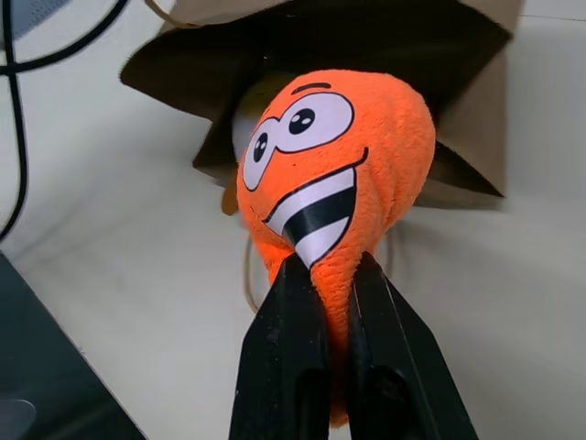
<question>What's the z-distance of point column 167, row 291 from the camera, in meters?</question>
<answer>0.233m</answer>
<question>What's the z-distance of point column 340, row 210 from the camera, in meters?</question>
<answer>0.077m</answer>
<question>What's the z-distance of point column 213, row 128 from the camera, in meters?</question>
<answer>0.223m</answer>
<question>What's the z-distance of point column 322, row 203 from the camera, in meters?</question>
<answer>0.079m</answer>
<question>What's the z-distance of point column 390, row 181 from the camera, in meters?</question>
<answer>0.086m</answer>
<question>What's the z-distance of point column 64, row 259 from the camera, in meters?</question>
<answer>0.275m</answer>
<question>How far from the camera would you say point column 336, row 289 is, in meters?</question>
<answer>0.072m</answer>
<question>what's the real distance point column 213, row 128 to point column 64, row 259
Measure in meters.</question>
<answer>0.160m</answer>
